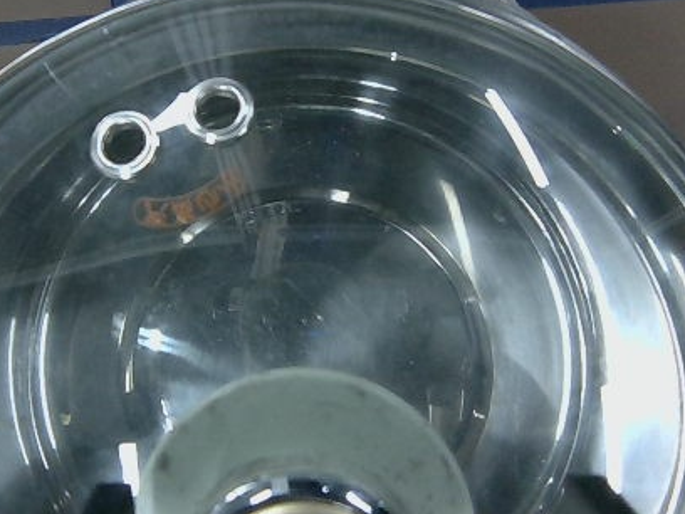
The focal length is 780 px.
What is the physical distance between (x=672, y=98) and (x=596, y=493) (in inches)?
9.00

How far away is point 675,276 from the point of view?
200 millimetres

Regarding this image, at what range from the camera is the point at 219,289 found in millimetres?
224

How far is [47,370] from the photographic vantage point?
21.8 cm

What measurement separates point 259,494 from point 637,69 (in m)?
0.255

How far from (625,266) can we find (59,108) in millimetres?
149

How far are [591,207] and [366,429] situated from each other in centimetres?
9.0

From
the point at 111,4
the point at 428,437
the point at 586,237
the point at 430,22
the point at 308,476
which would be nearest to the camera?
the point at 308,476

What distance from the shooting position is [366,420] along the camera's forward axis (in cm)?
15.5

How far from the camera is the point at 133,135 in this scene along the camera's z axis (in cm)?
19.9

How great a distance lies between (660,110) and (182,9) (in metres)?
0.217

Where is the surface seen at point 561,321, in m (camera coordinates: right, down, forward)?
(0.061, 0.018, 0.224)

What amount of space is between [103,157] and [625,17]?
226 millimetres

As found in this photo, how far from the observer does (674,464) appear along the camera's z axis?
212 mm

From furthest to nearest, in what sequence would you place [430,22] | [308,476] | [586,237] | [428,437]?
1. [586,237]
2. [430,22]
3. [428,437]
4. [308,476]

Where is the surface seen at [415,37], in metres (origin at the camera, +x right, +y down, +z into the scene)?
(0.018, -0.054, 0.191)

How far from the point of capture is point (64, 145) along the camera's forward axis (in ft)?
0.636

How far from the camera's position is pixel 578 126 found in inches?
7.68

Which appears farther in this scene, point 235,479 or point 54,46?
point 54,46

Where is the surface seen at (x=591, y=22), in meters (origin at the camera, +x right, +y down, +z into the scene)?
(0.100, -0.094, 0.318)

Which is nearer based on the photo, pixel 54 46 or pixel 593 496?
pixel 593 496

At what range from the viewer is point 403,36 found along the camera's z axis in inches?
7.52

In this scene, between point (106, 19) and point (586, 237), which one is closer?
point (106, 19)
